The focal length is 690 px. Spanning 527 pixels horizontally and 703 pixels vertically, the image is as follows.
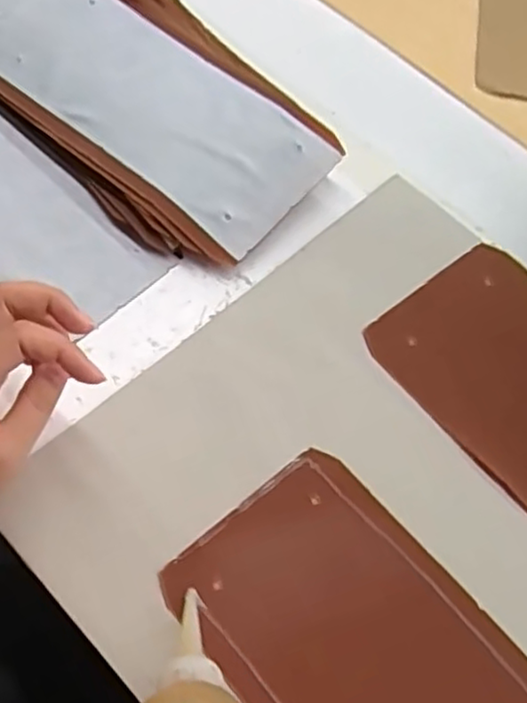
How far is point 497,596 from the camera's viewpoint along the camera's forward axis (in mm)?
378

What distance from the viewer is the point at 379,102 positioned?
1.858 feet

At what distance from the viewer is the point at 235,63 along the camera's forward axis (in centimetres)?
54.6

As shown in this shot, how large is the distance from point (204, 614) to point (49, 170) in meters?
0.320

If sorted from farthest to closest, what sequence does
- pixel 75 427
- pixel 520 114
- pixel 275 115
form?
pixel 520 114 > pixel 275 115 > pixel 75 427

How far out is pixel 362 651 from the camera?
1.190ft

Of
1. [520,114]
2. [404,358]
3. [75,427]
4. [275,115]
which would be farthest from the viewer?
[520,114]

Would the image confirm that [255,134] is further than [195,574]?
Yes

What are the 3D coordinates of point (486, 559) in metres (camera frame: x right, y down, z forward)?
(0.125, 0.117, 0.388)

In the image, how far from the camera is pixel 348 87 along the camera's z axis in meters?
0.573

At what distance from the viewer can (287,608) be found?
1.207ft

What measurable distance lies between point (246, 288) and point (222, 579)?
0.190 meters

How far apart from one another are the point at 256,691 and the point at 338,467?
5.20 inches

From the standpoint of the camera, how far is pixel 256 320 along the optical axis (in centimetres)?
44.9

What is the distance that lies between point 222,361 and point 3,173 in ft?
0.692

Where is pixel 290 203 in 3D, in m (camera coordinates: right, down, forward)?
(0.017, -0.099, 0.480)

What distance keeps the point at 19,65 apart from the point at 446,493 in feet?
1.366

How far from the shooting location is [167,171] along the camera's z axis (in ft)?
1.531

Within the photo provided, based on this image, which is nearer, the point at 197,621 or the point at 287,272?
the point at 197,621

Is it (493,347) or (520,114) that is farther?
(520,114)

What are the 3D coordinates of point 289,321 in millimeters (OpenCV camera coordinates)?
(16, -19, 449)

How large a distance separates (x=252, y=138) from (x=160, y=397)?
0.193 m

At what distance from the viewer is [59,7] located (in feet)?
1.724
